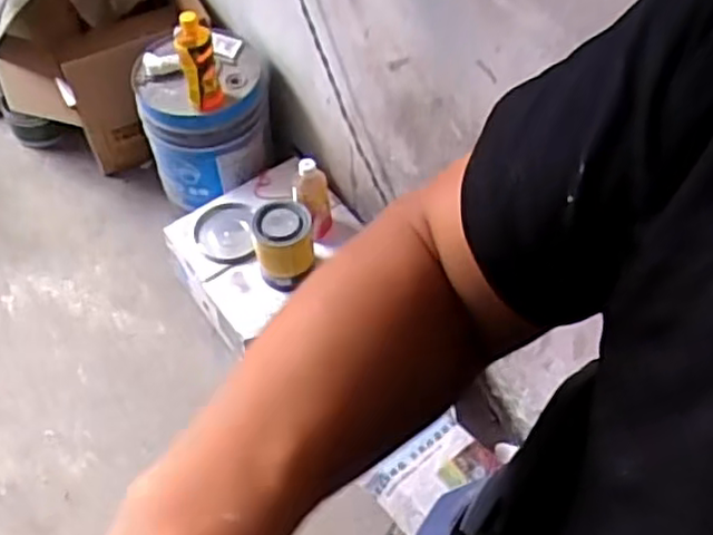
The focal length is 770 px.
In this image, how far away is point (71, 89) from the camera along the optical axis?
1.628 m

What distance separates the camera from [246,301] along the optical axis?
4.723 feet

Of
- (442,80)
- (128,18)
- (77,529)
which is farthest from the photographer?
(128,18)

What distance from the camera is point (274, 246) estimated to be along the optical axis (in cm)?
134.7

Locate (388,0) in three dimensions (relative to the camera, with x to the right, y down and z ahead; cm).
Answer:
(4.7, -39.6, 114.0)

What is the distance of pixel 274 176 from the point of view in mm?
1590

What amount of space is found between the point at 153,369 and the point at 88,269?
298mm

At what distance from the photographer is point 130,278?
165.2 centimetres

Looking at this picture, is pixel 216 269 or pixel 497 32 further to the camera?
pixel 216 269

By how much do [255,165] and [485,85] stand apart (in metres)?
0.726

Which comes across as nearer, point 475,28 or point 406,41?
point 475,28

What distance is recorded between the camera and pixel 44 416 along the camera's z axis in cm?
146.8

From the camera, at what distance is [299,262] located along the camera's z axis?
1401 millimetres

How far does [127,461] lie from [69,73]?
824mm

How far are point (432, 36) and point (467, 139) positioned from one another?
0.503ft

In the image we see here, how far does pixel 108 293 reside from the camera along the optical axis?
1.648 m

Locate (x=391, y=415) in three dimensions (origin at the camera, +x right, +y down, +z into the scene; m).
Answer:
(0.016, 0.067, 0.351)

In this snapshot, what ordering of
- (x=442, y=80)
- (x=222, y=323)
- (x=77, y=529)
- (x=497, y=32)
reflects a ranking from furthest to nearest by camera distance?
(x=222, y=323) → (x=77, y=529) → (x=442, y=80) → (x=497, y=32)

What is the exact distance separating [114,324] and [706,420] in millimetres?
1488

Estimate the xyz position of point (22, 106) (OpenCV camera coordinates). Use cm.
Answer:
(-76.1, -36.7, 172.8)

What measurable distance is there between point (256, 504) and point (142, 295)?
56.83 inches

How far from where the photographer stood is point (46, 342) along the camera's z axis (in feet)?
5.101

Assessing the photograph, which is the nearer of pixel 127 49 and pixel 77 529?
pixel 77 529
